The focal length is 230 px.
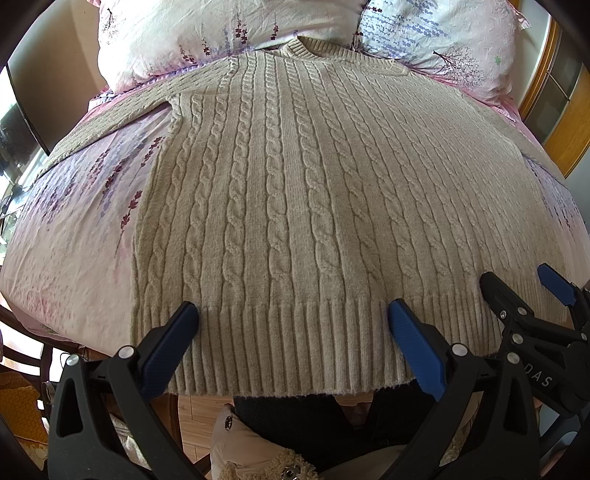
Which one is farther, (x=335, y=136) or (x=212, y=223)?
(x=335, y=136)

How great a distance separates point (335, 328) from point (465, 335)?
8.6cm

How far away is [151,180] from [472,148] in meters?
0.329

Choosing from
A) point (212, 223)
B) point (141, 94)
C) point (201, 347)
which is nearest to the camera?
point (201, 347)

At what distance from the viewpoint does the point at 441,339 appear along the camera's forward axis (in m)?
0.069

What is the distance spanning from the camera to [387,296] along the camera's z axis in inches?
4.39

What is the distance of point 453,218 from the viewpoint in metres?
0.138

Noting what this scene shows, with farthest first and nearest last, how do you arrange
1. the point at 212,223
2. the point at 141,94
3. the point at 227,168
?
the point at 141,94, the point at 227,168, the point at 212,223

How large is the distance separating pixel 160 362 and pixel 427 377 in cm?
9.8

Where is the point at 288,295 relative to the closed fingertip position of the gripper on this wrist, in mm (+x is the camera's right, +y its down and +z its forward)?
(-2, -8, -20)

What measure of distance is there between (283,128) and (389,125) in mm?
105

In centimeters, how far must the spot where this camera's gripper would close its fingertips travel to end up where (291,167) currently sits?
8.8

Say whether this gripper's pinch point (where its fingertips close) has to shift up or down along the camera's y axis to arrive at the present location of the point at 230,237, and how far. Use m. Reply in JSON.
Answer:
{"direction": "up", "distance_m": 0.037}

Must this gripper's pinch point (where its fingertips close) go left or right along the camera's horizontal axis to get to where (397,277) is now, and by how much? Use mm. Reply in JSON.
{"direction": "right", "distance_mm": 58}

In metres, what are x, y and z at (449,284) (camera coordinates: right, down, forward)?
(0.096, 0.026, 0.114)

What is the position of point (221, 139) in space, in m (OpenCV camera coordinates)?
(-0.062, -0.086, 0.171)

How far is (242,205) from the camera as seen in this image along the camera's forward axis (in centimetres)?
13.6

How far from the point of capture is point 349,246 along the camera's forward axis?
123 millimetres

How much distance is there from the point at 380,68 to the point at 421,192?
1.023 feet

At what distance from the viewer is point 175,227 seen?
0.127m

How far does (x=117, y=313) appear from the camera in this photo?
11.0 cm

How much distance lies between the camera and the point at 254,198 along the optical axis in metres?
0.140

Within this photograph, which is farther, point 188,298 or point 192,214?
point 192,214

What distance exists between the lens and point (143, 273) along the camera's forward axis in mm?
108

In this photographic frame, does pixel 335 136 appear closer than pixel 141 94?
Yes

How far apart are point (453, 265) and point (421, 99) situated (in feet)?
0.846

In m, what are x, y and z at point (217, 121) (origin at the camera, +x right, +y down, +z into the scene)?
(-0.072, -0.113, 0.184)
